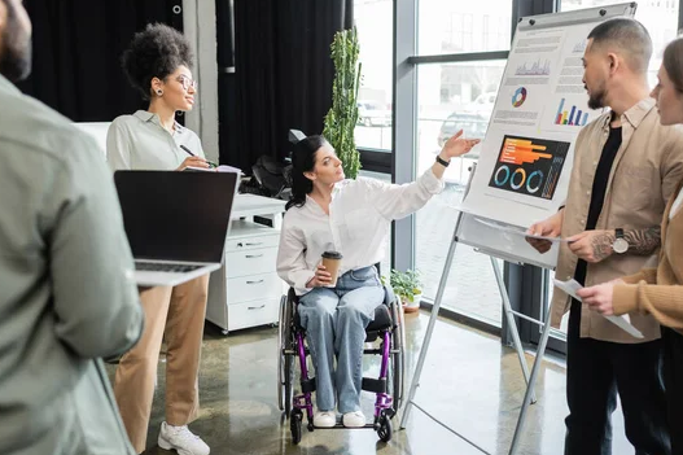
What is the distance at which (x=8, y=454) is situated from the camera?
103cm

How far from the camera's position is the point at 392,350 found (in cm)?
281

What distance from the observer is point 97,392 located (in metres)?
1.15

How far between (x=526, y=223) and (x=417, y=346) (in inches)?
61.8

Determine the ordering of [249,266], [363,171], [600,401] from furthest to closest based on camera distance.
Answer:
[363,171]
[249,266]
[600,401]

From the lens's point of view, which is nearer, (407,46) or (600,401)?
(600,401)

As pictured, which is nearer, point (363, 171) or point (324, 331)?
point (324, 331)

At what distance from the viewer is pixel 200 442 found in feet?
9.15

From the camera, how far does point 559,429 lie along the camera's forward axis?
2927mm

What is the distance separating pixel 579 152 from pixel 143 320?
141 centimetres

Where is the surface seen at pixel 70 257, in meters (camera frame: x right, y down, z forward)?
(-0.36, 0.04, 0.99)

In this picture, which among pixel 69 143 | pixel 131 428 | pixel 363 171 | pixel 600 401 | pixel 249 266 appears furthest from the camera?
pixel 363 171

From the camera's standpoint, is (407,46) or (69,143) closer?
(69,143)

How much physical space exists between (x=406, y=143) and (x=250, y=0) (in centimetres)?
176

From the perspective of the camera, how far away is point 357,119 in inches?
169

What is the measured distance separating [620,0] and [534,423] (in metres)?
1.91

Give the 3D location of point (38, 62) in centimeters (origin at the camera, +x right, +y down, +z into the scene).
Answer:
(-213, -116, 522)

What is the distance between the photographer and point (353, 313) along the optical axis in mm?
2739

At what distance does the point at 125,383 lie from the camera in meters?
2.55

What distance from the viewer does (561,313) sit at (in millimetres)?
2143

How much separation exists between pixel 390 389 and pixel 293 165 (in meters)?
1.00

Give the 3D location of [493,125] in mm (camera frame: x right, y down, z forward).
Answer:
(565, -382, 2759)

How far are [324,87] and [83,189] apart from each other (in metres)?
3.83
